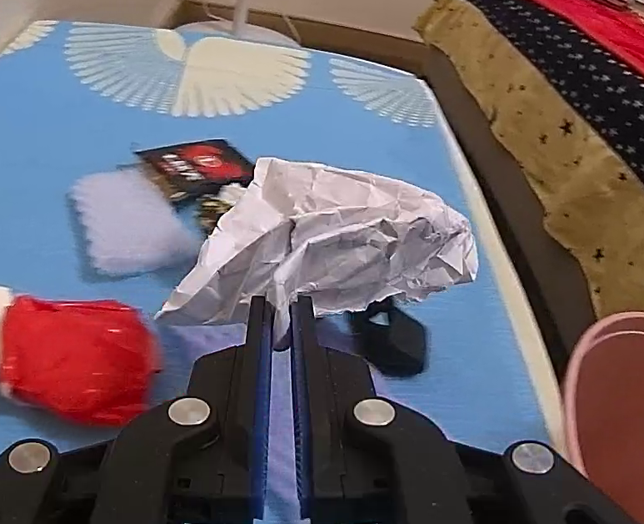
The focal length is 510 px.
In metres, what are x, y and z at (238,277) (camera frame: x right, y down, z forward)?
(-0.022, 0.004, 0.137)

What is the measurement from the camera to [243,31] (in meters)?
1.307

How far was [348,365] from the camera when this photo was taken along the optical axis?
9.6 centimetres

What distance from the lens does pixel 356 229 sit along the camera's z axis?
133 millimetres

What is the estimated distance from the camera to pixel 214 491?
67 mm

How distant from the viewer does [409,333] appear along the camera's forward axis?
0.268 meters

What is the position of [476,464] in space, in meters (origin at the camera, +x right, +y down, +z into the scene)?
(0.025, 0.033, 0.075)

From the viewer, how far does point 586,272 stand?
57.2 centimetres

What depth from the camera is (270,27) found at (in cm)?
148.2

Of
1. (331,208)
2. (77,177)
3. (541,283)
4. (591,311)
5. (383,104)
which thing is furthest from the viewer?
(541,283)

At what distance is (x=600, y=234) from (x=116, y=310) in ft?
1.774

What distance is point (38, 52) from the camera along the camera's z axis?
441 millimetres

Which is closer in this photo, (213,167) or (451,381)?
(451,381)

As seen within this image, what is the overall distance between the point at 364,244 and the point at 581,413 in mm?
373

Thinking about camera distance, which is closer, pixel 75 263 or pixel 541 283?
pixel 75 263

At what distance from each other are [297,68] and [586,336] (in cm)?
38.8

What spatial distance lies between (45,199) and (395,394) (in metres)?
0.248

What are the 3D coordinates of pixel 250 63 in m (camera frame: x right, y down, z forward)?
(-0.074, -0.207, 0.507)

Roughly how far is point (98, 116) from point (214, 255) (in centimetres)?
31.9

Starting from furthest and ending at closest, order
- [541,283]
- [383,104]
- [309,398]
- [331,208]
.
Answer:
[541,283] → [383,104] → [331,208] → [309,398]

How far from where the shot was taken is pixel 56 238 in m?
0.282

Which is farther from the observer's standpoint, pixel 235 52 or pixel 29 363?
pixel 235 52

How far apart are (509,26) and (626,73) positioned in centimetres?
34.8
